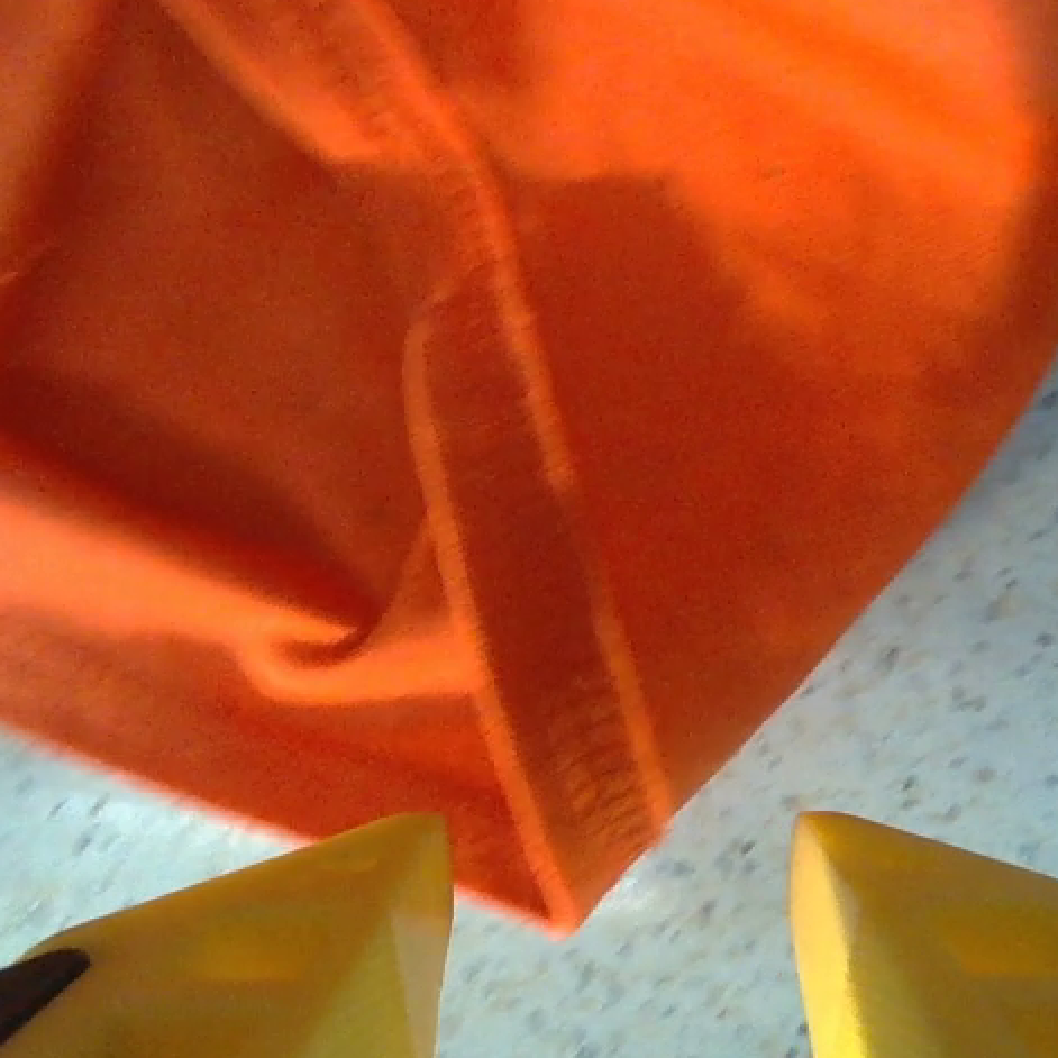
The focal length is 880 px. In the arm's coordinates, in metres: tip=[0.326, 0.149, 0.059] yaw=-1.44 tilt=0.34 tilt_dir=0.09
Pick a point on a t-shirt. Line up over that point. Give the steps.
T-shirt: at (560, 549)
Where the gripper would land: (616, 800)
Offset right in the image ≈ -0.006 m
Offset up in the image ≈ 0.030 m
Image right, in the arm's axes = (cos(yaw), sin(yaw)) = (cos(-1.44), sin(-1.44)) = (0.130, -0.991)
Image up, in the arm's axes = (-sin(yaw), cos(yaw)) = (0.991, 0.130)
Move = offset right × image right + offset up × image up = -0.006 × (0.130, -0.991) + 0.030 × (0.991, 0.130) = (0.029, 0.010) m
Goal = tip + move = (0.326, 0.149) + (0.029, 0.010) = (0.355, 0.159) m
Length of the move = √(0.029² + 0.010²) = 0.031 m
Lined up to begin with (within 0.02 m)? 0.031 ≥ 0.02, so no
